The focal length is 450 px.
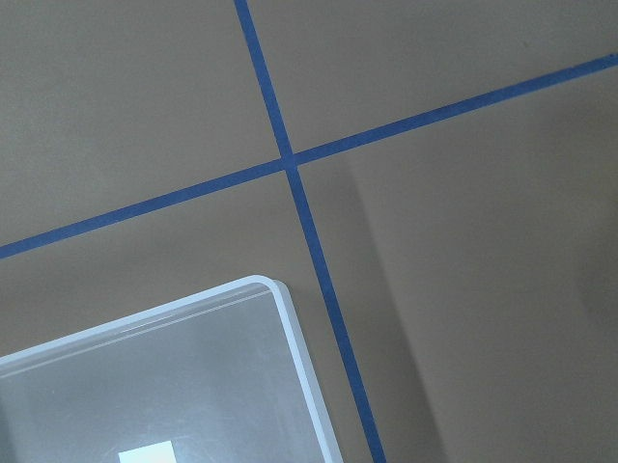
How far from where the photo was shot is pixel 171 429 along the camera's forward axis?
1.195 feet

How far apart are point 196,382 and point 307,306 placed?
0.359ft

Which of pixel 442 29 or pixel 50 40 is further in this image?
pixel 50 40

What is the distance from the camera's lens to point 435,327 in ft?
1.155

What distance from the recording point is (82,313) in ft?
1.224

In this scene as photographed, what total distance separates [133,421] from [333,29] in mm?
358

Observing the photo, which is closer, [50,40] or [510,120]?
[510,120]

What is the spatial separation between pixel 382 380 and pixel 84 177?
0.969 ft

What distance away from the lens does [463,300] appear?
1.151 feet

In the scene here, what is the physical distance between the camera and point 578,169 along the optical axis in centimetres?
34.7

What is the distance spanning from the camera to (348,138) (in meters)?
0.360

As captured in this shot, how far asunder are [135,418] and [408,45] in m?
0.374

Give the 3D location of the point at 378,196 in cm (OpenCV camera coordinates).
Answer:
(5.5, -3.0, 35.7)

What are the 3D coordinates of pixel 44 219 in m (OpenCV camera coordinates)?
(-0.222, -0.012, 0.377)

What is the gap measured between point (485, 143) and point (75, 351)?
372 mm

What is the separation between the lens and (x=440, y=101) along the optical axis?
355 mm

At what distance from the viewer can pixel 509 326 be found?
0.348 metres

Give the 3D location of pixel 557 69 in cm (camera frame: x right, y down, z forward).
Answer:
(19.4, -12.8, 34.9)

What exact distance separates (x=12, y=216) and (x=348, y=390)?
315 millimetres

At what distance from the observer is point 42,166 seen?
0.378m
